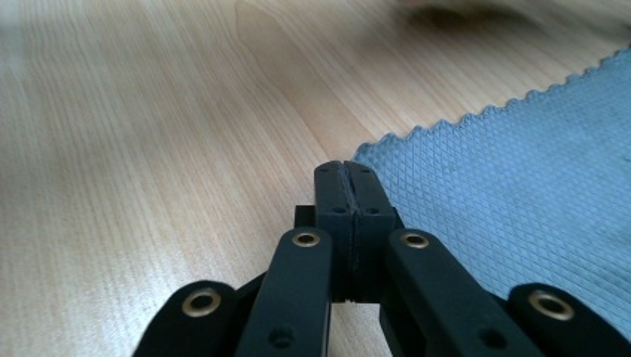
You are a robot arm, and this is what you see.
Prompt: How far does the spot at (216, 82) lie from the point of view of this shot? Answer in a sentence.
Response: The spot at (216, 82) appears at a camera distance of 5.7 in.

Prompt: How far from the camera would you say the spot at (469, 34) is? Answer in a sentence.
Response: Measured from the camera, the spot at (469, 34) is 6.8 in away.

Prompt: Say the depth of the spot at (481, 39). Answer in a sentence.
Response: The distance from the camera to the spot at (481, 39) is 6.8 in.

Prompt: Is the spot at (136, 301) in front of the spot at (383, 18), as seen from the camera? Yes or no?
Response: Yes

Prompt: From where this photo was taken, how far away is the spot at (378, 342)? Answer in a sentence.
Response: The distance from the camera to the spot at (378, 342) comes out to 3.7 in.

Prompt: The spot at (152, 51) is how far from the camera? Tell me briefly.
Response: The spot at (152, 51) sits 6.0 in from the camera.

